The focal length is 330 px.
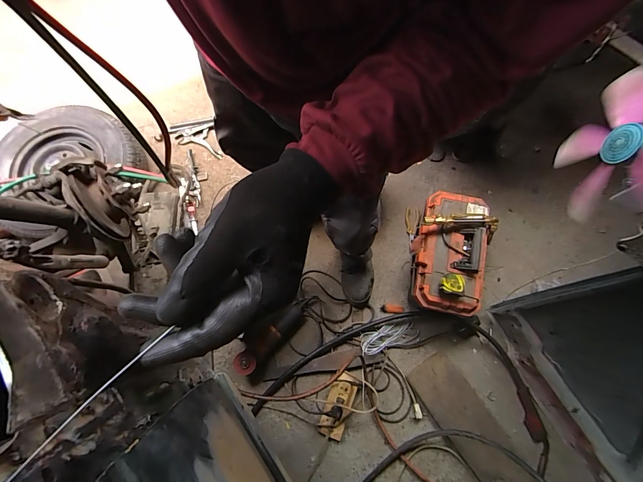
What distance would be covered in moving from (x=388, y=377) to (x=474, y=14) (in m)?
1.11

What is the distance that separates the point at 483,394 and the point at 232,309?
123.6cm

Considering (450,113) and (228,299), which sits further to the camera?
(450,113)

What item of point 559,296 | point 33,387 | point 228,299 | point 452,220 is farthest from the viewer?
point 452,220

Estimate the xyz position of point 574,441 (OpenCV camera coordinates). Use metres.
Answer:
(0.820, 0.650, 1.071)

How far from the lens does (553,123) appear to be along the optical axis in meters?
1.31

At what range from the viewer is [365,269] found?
116.0cm

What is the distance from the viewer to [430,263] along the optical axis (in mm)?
1035

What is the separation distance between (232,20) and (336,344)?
104.1cm

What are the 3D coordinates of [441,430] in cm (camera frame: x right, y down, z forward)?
(39.1, 61.6, 107.5)

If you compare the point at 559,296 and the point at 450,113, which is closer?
the point at 450,113

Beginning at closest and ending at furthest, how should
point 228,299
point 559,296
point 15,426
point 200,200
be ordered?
point 228,299 < point 15,426 < point 559,296 < point 200,200

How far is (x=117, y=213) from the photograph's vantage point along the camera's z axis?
0.84 metres

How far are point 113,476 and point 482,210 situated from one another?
1.10 metres

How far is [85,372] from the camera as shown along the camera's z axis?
14.31 inches

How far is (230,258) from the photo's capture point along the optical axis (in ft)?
0.69

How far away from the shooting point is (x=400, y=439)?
1091 mm

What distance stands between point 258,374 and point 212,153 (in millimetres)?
881

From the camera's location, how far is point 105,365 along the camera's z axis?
15.69 inches

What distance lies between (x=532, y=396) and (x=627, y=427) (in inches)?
9.62

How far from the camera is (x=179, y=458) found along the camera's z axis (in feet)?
0.96

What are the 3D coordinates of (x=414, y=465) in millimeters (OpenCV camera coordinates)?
(304, 730, 1076)
